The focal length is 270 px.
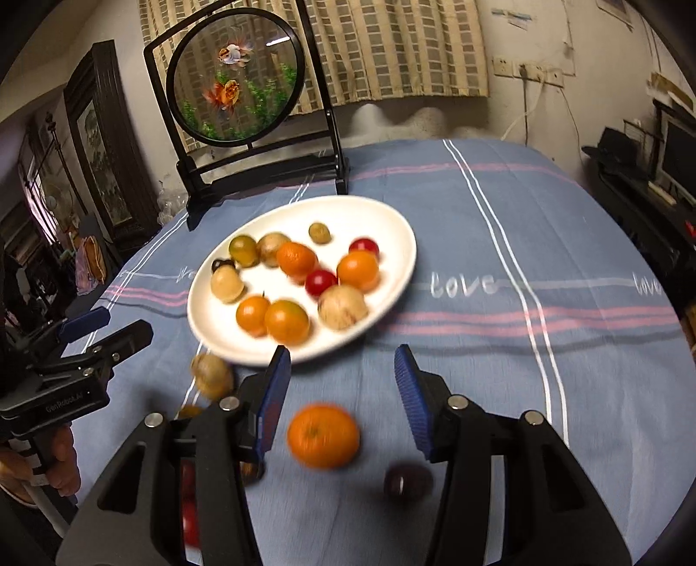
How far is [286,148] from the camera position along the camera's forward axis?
1090 millimetres

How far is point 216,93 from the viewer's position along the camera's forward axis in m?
0.379

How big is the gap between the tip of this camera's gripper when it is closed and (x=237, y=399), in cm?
6.4

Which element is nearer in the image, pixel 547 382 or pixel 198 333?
pixel 547 382

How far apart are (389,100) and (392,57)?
0.203m

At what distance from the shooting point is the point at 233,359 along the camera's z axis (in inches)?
7.64

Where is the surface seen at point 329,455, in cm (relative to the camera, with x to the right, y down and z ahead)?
(-0.9, 9.9, 13.3)

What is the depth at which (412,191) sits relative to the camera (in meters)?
0.381

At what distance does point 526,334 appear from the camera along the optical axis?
0.177 meters

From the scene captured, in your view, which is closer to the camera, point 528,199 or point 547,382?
point 547,382

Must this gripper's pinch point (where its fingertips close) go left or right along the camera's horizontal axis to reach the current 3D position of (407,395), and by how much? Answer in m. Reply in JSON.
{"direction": "right", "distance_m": 0.023}

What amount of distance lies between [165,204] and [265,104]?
48.82 inches

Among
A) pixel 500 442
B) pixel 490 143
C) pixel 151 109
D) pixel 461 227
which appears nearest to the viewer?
pixel 500 442

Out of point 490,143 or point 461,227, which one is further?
point 490,143

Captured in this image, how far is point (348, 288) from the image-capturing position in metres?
0.220

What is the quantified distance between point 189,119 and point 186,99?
49 millimetres

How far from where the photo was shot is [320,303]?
0.220m

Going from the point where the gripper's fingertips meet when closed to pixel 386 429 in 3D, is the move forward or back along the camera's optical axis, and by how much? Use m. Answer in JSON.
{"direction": "forward", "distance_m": 0.033}

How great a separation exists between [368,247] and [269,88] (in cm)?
37.5

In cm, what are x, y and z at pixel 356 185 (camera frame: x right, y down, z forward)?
(2.2, -17.4, 45.1)

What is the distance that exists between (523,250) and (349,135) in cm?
98.4

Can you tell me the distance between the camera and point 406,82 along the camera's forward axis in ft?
2.508

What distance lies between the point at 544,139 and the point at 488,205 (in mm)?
949

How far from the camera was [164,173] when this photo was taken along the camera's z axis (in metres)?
1.260

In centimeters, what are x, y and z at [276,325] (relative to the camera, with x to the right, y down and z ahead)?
(-5.6, 3.4, 21.4)

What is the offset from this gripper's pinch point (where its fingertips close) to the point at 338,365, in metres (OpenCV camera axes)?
(-0.006, 0.028, 0.078)

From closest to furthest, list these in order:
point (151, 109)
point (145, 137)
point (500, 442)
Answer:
point (500, 442) → point (151, 109) → point (145, 137)
